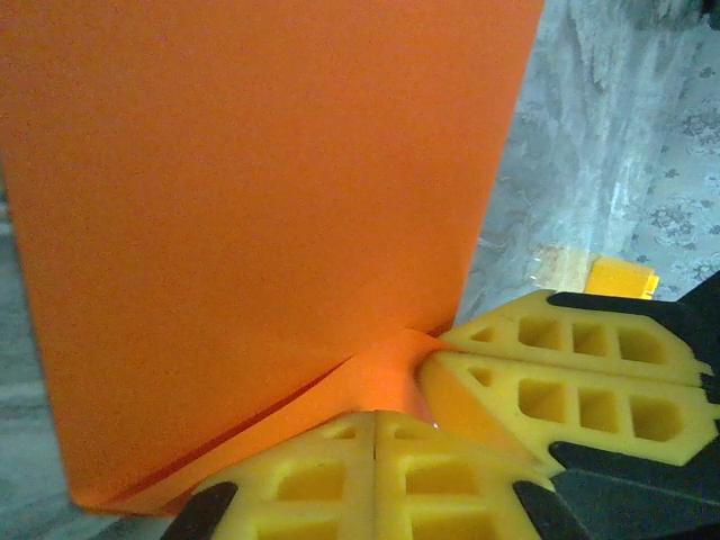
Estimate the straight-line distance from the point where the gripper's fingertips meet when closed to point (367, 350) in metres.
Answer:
0.018

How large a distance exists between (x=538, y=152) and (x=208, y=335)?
13.1 centimetres

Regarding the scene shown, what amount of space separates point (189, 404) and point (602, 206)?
0.294 m

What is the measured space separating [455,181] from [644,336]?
0.208ft

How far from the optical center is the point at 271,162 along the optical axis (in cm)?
6.1

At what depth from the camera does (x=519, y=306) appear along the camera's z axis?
0.122 meters

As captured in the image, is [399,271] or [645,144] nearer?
[399,271]

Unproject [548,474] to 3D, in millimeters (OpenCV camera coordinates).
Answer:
(37, 41, 88)

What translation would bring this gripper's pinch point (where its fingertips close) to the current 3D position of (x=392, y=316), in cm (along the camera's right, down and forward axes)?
(0.5, -2.5, 0.8)

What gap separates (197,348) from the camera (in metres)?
0.061

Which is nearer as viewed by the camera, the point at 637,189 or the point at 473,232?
the point at 473,232

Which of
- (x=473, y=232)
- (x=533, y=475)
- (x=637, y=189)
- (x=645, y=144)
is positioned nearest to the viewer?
(x=533, y=475)

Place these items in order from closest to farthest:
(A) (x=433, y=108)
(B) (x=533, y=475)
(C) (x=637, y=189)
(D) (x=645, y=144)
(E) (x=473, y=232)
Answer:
(B) (x=533, y=475), (A) (x=433, y=108), (E) (x=473, y=232), (D) (x=645, y=144), (C) (x=637, y=189)

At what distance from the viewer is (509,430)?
0.093m

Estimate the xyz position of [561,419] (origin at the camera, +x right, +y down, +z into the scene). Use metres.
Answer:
(0.044, 0.033, 0.097)

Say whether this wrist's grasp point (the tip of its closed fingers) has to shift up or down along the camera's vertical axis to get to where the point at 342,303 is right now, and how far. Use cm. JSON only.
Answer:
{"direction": "up", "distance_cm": 2.9}

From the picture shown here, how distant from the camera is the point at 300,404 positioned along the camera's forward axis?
0.080 metres

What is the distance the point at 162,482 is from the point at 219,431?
1.0 cm

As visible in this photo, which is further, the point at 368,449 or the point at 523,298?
the point at 523,298

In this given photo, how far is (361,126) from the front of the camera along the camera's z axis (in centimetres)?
7.3

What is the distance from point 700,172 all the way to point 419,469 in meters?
0.612

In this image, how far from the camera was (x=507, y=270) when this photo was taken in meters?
0.165

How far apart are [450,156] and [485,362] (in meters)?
0.050

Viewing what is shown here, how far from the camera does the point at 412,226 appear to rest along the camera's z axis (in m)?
0.095

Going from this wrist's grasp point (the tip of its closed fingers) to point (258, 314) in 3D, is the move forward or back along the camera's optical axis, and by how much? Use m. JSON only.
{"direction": "back", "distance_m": 0.025}

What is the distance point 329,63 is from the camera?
63 mm

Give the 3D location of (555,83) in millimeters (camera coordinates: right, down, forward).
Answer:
(62, -61, 144)
